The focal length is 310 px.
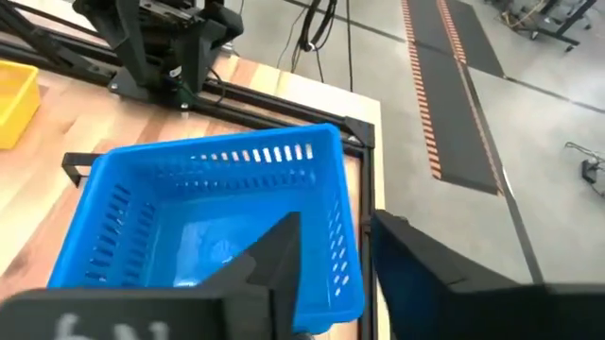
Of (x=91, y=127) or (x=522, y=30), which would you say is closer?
(x=91, y=127)

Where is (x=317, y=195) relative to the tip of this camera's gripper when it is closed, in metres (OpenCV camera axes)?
(-0.002, 0.001, 0.126)

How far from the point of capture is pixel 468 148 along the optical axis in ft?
6.818

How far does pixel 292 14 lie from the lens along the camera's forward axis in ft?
8.019

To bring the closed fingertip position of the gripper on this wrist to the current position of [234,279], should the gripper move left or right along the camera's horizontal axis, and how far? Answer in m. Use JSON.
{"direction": "left", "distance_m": 0.025}

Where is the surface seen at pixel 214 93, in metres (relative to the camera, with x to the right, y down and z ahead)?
(-0.165, -0.140, 0.546)

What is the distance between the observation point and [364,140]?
1.833 feet

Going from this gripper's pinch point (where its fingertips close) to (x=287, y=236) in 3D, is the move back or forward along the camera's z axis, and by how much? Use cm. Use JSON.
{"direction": "back", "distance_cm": 2.7}

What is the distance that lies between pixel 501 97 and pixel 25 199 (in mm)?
3080

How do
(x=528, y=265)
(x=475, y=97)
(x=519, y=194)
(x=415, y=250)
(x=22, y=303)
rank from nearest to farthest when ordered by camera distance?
(x=22, y=303) → (x=415, y=250) → (x=528, y=265) → (x=519, y=194) → (x=475, y=97)

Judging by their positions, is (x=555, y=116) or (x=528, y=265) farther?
(x=555, y=116)

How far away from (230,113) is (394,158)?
146.2cm

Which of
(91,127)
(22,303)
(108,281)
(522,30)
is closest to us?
(22,303)

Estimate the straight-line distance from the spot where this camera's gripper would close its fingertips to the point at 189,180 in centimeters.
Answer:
16.0

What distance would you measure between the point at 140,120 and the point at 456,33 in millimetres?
3444

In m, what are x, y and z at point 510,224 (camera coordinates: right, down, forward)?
(1.203, 0.314, 1.783)

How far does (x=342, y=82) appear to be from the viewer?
210.3 centimetres

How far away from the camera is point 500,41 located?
3.307m

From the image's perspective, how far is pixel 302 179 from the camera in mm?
239

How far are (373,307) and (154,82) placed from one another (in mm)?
461

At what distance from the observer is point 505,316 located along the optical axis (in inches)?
1.74

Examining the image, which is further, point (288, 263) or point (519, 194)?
point (519, 194)

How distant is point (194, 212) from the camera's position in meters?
0.246

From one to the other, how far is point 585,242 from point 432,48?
189.0 cm

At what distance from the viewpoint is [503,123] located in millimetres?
2386

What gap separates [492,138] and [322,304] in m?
2.468

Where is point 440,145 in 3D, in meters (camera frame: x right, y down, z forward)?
(0.890, -0.166, 2.017)
